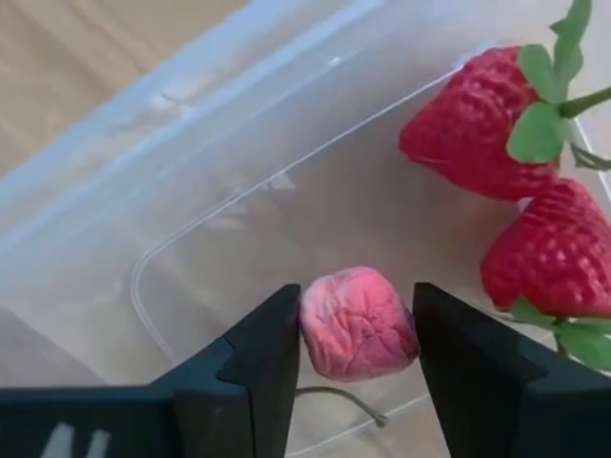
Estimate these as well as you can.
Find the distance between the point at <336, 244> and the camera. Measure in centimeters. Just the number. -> 11.3
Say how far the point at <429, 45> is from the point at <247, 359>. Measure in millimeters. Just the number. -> 85
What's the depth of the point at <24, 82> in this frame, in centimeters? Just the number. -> 10.6
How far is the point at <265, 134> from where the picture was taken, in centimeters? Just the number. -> 10.7
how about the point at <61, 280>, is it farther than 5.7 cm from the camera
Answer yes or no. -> yes
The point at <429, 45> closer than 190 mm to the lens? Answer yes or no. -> yes
